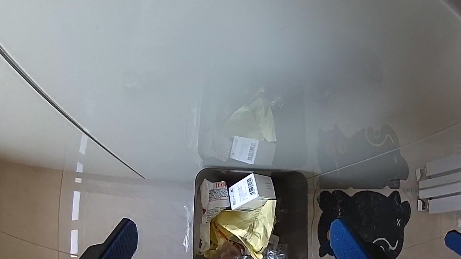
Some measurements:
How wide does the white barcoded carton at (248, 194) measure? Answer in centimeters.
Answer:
Close to 8.3 cm.
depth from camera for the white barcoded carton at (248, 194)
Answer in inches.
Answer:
It's roughly 15.8 in from the lens.
